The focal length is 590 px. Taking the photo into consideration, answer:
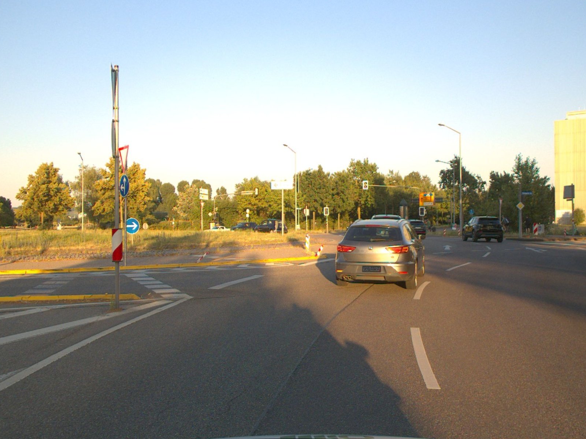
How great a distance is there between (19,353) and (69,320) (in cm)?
201

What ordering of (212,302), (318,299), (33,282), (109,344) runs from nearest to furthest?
(109,344), (212,302), (318,299), (33,282)

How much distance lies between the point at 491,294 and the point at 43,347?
8519 millimetres

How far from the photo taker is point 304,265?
1769cm

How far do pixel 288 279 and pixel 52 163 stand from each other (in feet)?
236

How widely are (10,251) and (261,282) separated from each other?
10.9 m

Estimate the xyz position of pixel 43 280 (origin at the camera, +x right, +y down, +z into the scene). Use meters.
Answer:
(-5.46, 1.28, 12.99)

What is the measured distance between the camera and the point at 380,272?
37.8 ft

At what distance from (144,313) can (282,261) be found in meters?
9.74

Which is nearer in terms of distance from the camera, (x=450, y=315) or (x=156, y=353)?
(x=156, y=353)

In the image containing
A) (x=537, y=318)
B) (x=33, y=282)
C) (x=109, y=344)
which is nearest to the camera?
(x=109, y=344)

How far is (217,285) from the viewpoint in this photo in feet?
40.5

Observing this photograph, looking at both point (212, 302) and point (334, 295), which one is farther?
point (334, 295)

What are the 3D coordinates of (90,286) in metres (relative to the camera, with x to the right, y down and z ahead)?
(-4.11, 1.30, 12.05)

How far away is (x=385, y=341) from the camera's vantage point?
7293 mm

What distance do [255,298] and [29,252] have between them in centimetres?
1219

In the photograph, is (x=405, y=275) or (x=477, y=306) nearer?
(x=477, y=306)

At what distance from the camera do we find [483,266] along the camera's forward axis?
17715mm

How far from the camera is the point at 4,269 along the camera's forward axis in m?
14.4

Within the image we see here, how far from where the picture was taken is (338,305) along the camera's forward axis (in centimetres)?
1017

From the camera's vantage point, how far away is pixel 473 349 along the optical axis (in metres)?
6.99

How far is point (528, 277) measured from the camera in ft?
49.0

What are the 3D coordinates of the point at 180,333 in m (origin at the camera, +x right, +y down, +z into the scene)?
(-1.44, 1.39, 7.54)
